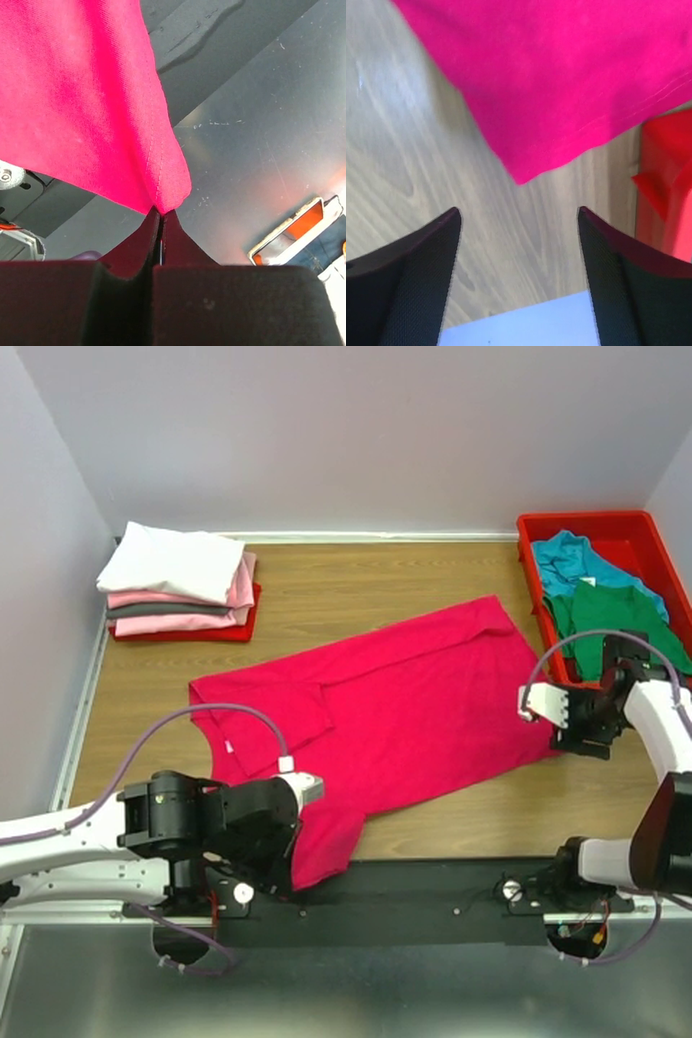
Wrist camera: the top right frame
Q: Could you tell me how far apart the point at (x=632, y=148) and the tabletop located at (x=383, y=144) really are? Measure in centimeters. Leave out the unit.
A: 17.3
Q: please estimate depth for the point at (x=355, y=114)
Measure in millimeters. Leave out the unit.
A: 164
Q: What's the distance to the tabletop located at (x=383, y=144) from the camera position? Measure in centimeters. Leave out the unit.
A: 17.8
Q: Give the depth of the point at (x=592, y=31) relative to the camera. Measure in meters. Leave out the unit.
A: 0.155
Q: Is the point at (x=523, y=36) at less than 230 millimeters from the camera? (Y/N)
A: Y
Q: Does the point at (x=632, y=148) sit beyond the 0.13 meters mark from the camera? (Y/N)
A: Y
